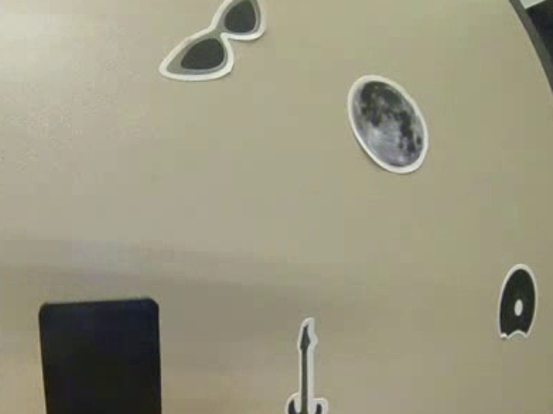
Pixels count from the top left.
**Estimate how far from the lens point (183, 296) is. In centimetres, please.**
15.7

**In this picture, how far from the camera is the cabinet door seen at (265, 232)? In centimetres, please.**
17.4

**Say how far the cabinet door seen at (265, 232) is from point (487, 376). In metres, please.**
0.157

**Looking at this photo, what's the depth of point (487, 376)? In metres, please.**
0.219

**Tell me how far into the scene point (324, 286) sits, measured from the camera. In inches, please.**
7.2

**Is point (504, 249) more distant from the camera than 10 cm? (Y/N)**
Y

